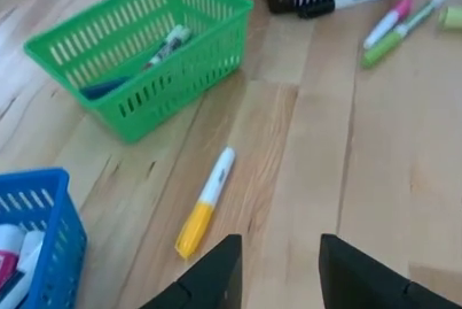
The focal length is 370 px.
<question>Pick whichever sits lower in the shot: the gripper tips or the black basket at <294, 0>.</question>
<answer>The gripper tips.</answer>
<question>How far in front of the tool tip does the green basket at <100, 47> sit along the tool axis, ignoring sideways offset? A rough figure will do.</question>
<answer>10 inches.</answer>
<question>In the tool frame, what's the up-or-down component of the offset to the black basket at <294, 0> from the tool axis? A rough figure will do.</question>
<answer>Up 4 inches.</answer>
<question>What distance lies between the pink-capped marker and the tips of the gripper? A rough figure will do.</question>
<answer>12 inches.</answer>
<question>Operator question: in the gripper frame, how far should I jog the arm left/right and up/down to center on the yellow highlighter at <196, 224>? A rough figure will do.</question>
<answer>Left 2 inches, down 2 inches.</answer>
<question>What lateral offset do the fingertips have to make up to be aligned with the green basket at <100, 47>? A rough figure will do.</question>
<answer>Left 6 inches.</answer>
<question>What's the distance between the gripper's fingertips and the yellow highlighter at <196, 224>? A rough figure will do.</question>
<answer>5 inches.</answer>
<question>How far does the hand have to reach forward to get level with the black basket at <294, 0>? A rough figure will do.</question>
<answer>12 inches.</answer>
